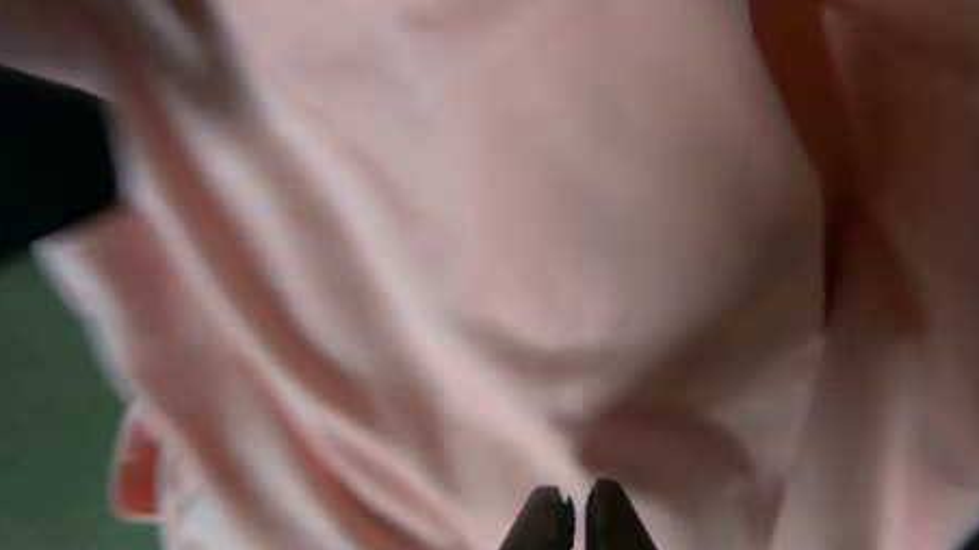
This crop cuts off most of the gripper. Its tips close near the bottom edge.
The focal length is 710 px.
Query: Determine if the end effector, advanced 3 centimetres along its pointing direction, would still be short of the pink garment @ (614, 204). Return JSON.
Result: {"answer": true}
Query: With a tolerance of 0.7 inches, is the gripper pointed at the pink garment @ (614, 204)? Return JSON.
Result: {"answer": false}
